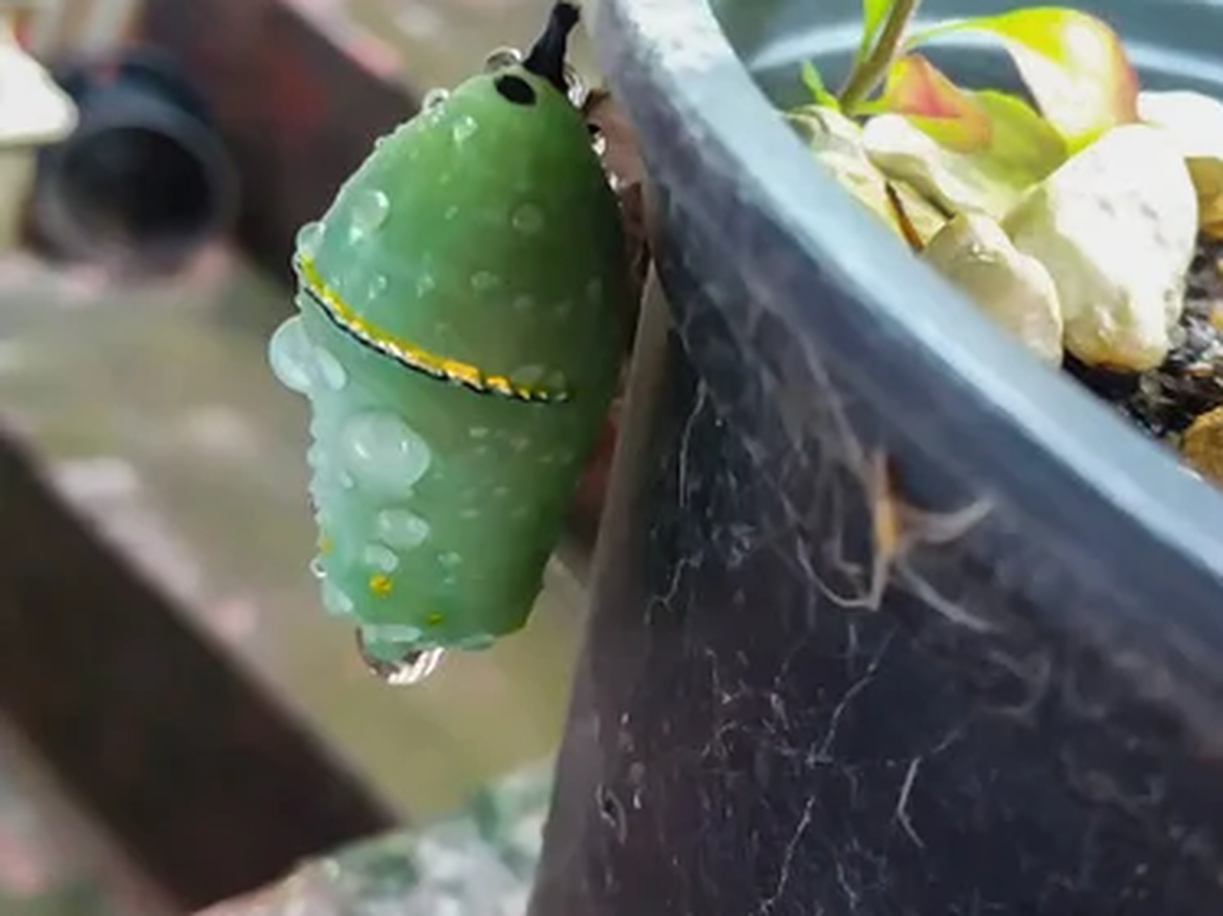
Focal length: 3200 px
Compute the depth of the white stone seen at <1116, 246> in camera coordinates. (in m) Round it. Answer: 0.16 m
Compute the depth of point <544, 158> in camera coordinates. (in m) Round it. Answer: 0.16 m
Compute the depth of point <727, 145> in camera coordinates. (in m) Round it. Answer: 0.13 m
